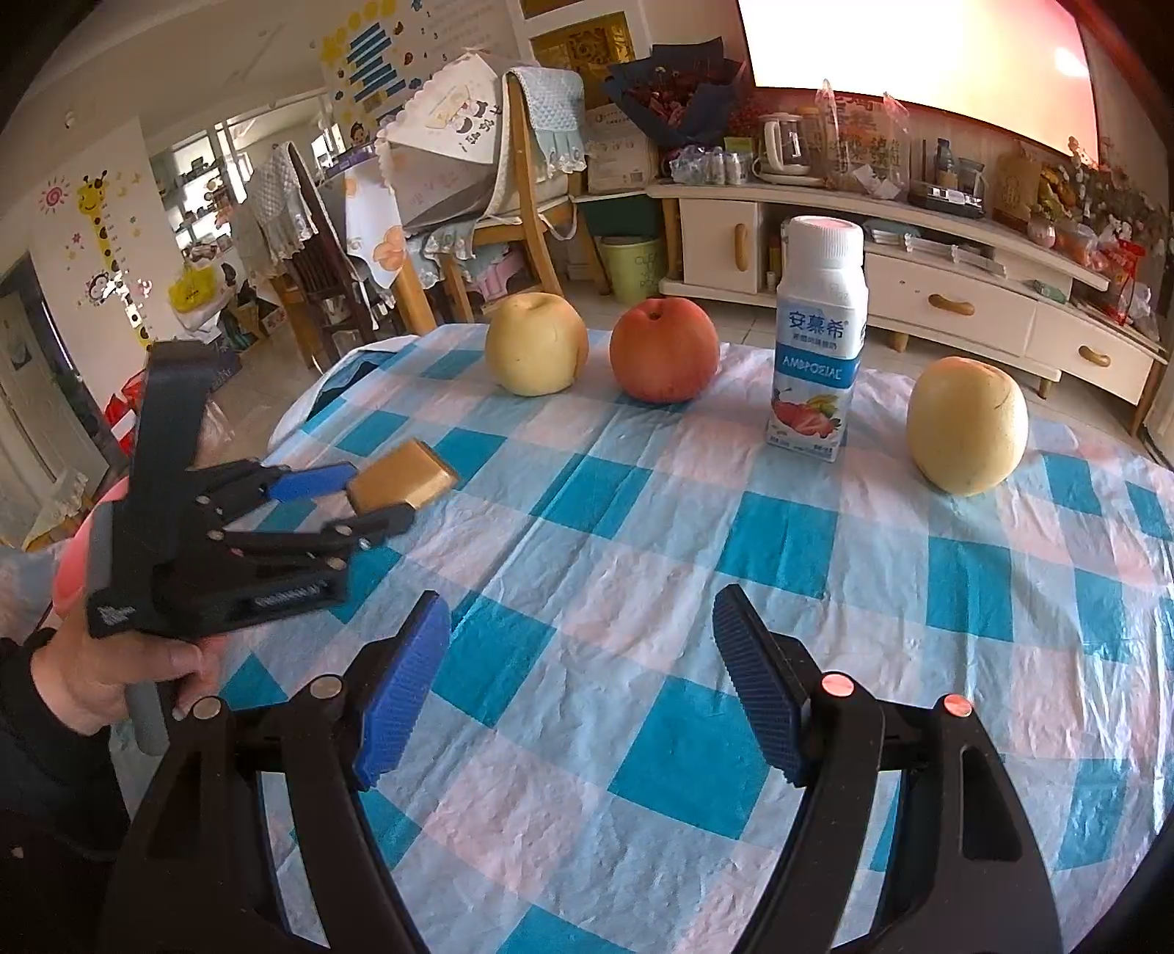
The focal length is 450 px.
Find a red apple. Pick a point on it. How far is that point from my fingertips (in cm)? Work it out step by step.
Where the fingertips would meet: pixel (584, 602), depth ≈ 12.9 cm
Red apple: pixel (664, 352), depth ≈ 27.5 cm
Ahead = object depth - fingertip depth = 27.5 - 12.9 = 14.6 cm
Right of the fingertips ≈ 5.2 cm
Down from the fingertips ≈ -11.7 cm
Distance = √(ahead² + right² + down²) = √(14.6² + 5.2² + (-11.7)²) = 19.4 cm
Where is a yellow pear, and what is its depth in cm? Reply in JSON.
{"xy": [535, 354], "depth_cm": 30.9}
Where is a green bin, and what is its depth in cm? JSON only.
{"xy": [630, 267], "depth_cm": 140.1}
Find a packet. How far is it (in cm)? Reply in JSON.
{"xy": [400, 475], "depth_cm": 24.3}
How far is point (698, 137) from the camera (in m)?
1.021
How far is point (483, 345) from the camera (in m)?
0.446
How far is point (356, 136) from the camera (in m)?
1.805
